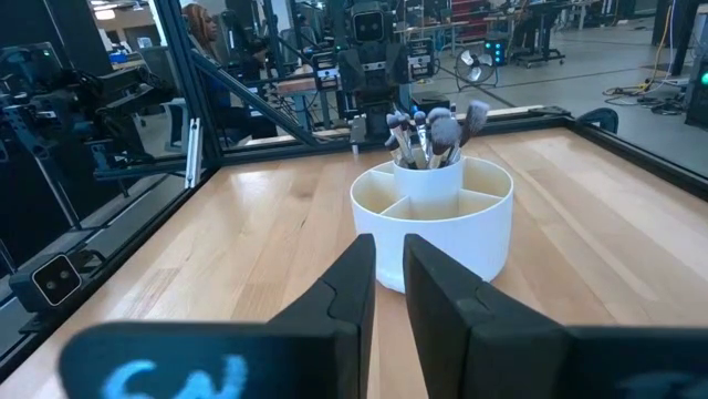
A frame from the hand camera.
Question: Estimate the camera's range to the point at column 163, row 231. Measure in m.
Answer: 0.54 metres.

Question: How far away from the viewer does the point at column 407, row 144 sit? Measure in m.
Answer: 0.33 metres.

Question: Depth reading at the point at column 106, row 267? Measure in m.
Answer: 0.46 metres.

